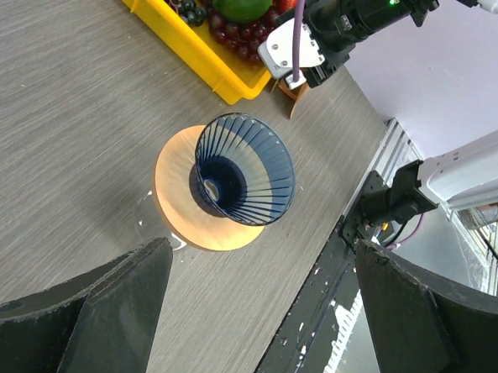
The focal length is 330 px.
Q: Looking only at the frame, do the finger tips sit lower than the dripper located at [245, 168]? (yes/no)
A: yes
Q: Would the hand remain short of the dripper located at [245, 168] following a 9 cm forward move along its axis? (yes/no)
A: yes
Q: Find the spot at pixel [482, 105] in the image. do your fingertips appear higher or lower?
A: lower
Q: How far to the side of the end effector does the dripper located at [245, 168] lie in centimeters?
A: 1.8 cm left
